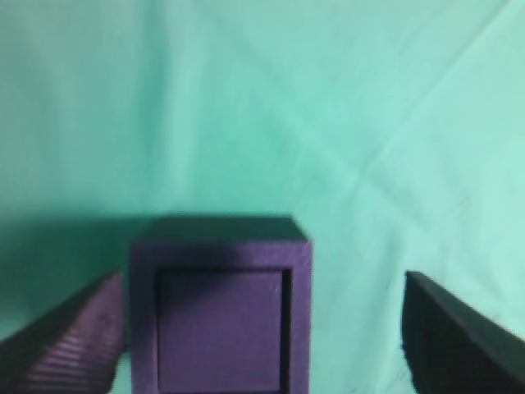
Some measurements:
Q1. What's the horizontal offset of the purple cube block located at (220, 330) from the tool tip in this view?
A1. left 1.7 centimeters

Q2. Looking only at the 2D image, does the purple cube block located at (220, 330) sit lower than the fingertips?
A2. yes

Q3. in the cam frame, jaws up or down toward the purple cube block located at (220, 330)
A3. down

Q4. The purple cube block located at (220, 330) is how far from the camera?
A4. 18.0 centimeters

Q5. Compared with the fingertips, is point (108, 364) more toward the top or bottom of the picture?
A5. bottom

